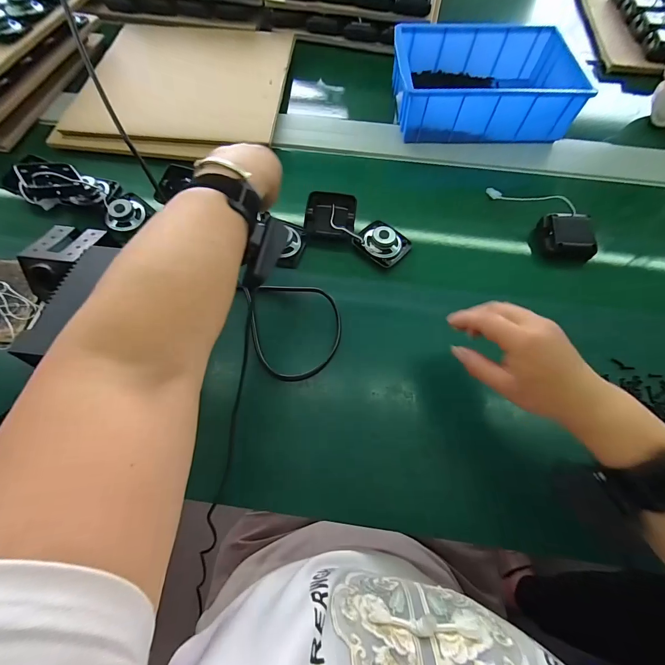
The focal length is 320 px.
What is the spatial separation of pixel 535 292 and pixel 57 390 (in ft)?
1.738

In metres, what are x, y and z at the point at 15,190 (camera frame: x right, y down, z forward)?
(-0.461, -0.207, 0.465)

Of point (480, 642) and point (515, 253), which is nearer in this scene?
point (480, 642)

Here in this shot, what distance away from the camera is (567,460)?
1.108ft

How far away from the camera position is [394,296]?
51.3cm

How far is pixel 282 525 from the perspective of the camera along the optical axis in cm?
48.7

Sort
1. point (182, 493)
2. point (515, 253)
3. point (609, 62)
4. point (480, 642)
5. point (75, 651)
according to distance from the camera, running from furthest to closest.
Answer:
point (609, 62)
point (515, 253)
point (480, 642)
point (182, 493)
point (75, 651)

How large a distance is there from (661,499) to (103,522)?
352 millimetres

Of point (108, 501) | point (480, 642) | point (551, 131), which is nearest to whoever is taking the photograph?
point (108, 501)

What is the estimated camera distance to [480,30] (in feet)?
1.867

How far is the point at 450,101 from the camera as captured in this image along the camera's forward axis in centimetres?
49.7

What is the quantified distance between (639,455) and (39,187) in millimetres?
724

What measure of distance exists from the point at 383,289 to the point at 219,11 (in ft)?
2.238

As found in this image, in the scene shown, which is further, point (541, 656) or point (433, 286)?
point (433, 286)

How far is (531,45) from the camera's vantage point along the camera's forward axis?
0.589 metres

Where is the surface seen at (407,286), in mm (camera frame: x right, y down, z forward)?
(119, -73, 504)

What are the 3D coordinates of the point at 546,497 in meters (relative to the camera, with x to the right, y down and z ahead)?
(0.236, 0.182, 0.353)

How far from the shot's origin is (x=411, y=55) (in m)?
0.591

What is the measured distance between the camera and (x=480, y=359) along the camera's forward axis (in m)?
0.292

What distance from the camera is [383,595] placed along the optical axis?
0.813 feet

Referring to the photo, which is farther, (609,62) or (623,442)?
(609,62)

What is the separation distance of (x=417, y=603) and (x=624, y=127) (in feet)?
2.998
